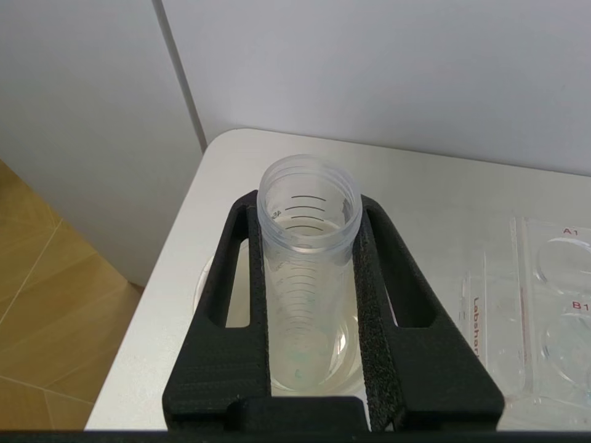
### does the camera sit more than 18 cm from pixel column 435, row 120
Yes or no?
Yes

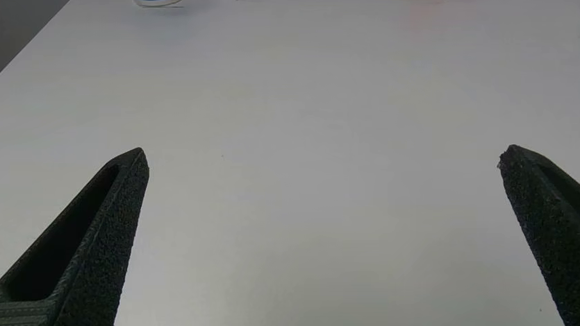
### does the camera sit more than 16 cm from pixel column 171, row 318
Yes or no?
Yes

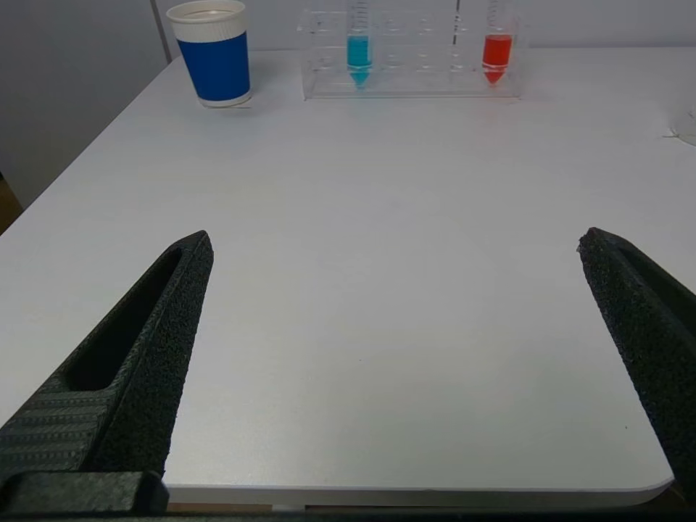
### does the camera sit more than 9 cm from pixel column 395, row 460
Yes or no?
Yes

